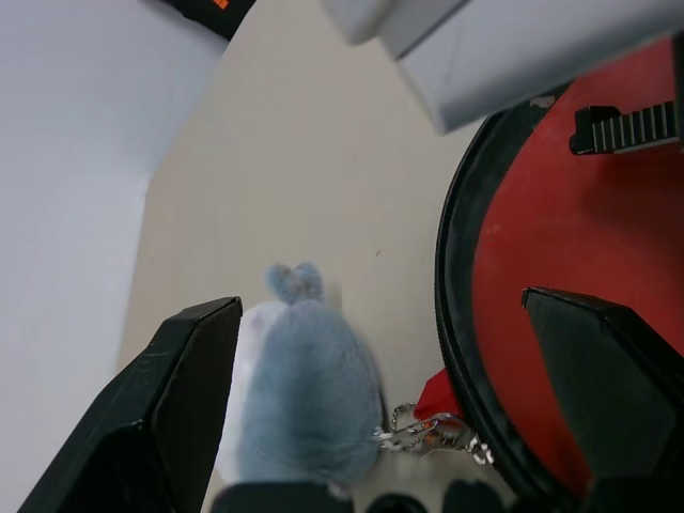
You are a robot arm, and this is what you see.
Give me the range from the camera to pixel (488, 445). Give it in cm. I'd say 12.3 centimeters.
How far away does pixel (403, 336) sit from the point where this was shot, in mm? 175 millimeters or so.
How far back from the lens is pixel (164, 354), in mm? About 69 millimeters.
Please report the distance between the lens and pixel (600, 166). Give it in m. 0.129 meters.
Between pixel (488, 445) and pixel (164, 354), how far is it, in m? Close to 0.098 meters.
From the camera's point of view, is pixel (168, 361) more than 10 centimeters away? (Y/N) N
